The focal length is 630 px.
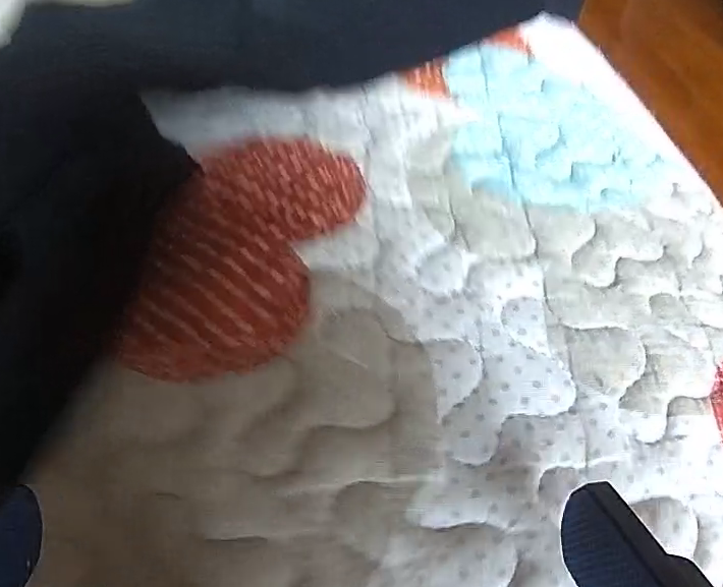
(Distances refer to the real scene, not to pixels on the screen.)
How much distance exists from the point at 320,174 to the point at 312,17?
8.2 centimetres

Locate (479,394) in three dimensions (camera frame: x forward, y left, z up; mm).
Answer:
(140, -27, -23)

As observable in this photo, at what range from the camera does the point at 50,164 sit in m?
0.14

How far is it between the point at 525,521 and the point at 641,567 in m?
0.04

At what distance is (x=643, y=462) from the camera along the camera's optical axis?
5.11 inches

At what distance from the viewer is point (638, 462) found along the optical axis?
0.13 metres

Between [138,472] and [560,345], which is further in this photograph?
[560,345]

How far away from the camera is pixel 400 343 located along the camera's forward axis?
0.15 metres

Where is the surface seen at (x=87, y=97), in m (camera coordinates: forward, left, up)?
(0.149, 0.071, 0.053)

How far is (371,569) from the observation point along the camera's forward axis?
113mm

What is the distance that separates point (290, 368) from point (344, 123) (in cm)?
9.3

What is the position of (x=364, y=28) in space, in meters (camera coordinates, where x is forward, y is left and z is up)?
(0.223, -0.003, 0.100)

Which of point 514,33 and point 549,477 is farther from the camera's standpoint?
point 514,33

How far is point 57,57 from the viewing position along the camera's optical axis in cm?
15.3

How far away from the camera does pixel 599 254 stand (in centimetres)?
17.3

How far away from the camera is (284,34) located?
214mm

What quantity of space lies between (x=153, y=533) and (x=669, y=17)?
6.715 ft

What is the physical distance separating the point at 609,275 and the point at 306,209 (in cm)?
8.8

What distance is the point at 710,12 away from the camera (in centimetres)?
175.3

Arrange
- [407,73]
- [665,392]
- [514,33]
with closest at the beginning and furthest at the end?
[665,392]
[407,73]
[514,33]

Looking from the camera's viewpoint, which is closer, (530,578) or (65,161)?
(530,578)

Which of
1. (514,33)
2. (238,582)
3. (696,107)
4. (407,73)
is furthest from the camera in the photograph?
(696,107)

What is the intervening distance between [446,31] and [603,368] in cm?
15.2
